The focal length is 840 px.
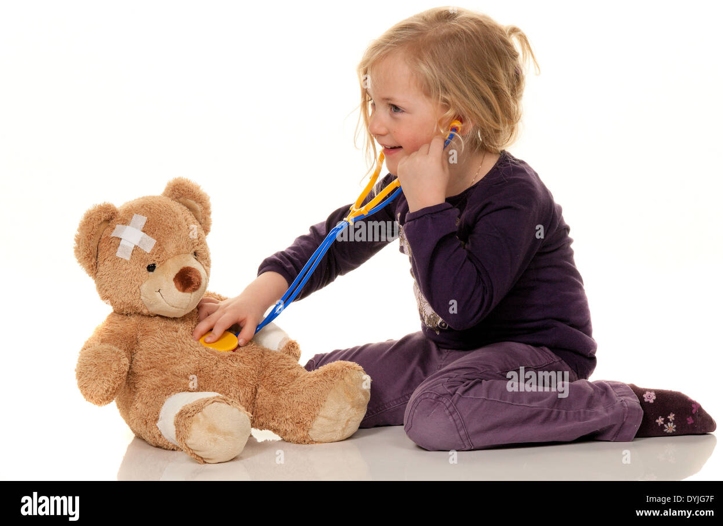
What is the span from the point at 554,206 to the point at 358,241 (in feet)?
1.21

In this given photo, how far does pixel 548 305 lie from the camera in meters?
1.32

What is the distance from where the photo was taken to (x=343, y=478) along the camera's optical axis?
1050mm

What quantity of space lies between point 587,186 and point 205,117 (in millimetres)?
1113

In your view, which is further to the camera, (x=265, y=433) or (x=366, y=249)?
(x=366, y=249)

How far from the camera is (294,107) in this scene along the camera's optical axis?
7.71 ft

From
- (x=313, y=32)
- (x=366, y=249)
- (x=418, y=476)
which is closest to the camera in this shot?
(x=418, y=476)

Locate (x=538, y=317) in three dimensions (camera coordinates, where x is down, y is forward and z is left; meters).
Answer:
(0.09, 1.31, -0.28)

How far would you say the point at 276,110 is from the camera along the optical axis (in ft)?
7.73

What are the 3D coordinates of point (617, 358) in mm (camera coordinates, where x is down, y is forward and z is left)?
(197, 1719, -527)

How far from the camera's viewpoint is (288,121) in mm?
2359

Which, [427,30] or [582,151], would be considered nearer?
[427,30]

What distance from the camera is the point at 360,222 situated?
1.52 meters

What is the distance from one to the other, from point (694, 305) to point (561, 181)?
21.7 inches

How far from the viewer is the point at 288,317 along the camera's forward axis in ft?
6.84

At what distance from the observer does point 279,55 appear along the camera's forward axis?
236 cm

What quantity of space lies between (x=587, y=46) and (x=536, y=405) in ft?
5.00

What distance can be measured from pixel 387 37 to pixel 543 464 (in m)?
0.67

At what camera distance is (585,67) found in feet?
7.84

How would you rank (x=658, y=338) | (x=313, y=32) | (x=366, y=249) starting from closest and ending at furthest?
(x=366, y=249), (x=658, y=338), (x=313, y=32)

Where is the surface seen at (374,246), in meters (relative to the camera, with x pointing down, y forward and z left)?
(-0.03, 1.52, -0.02)

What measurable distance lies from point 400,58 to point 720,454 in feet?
2.41
